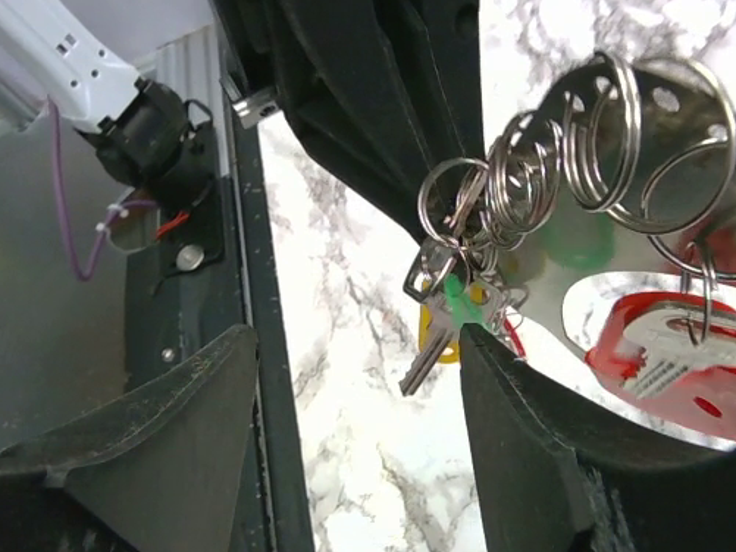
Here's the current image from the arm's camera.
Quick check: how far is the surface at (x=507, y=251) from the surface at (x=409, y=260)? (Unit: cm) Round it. Around 36 cm, point to point.
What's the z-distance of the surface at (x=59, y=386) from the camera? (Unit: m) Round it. 0.56 m or so.
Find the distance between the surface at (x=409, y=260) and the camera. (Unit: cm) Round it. Close to 51 cm.
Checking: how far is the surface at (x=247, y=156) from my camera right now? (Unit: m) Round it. About 0.64 m from the camera.
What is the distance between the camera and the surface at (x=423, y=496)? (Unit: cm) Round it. Its depth is about 41 cm.
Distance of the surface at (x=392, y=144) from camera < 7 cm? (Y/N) N
